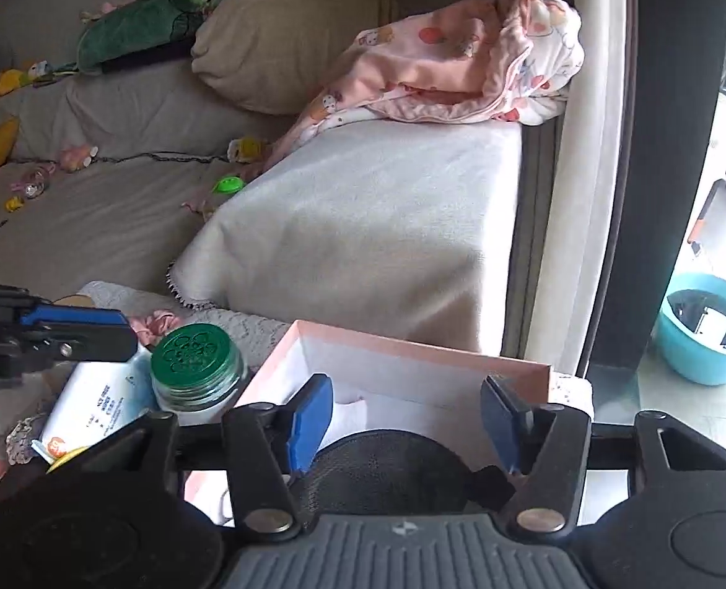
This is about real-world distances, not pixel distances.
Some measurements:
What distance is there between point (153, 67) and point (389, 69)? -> 84.8 centimetres
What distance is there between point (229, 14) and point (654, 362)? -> 132.6 centimetres
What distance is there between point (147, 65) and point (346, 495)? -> 117.6 centimetres
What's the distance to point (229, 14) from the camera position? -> 83.8 centimetres
